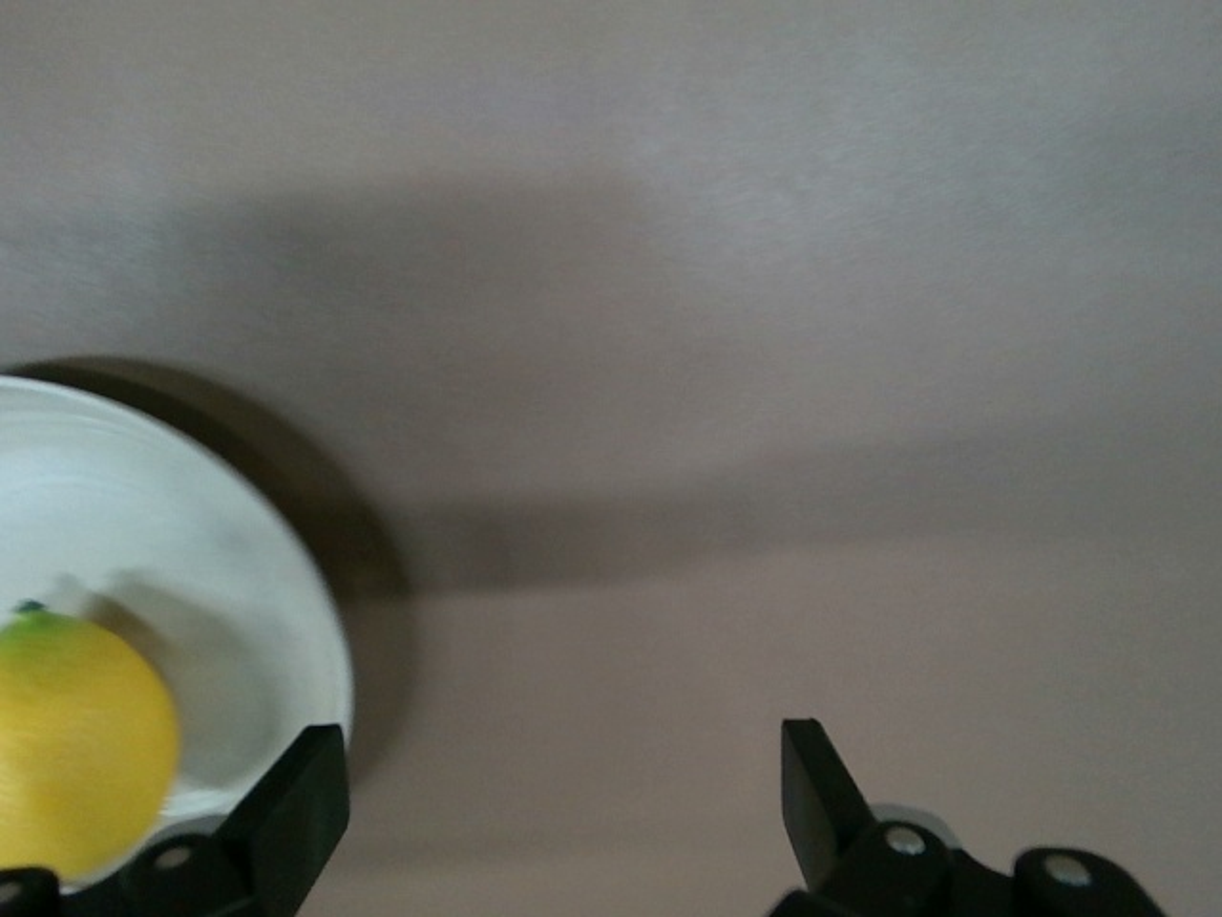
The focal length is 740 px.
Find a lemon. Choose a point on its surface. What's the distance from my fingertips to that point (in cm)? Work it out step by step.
Where the fingertips would meet: at (567, 730), depth: about 16.4 cm
Lemon: at (79, 738), depth: about 21.4 cm
Ahead = object depth - fingertip depth = 21.4 - 16.4 = 5.0 cm
Right of the fingertips: about -14.6 cm
Down from the fingertips: about 2.1 cm
Total distance = sqrt(ahead^2 + right^2 + down^2) = sqrt(5.0^2 + (-14.6)^2 + 2.1^2) = 15.6 cm
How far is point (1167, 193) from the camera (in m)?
0.23
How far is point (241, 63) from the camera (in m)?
0.22
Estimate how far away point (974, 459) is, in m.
0.25
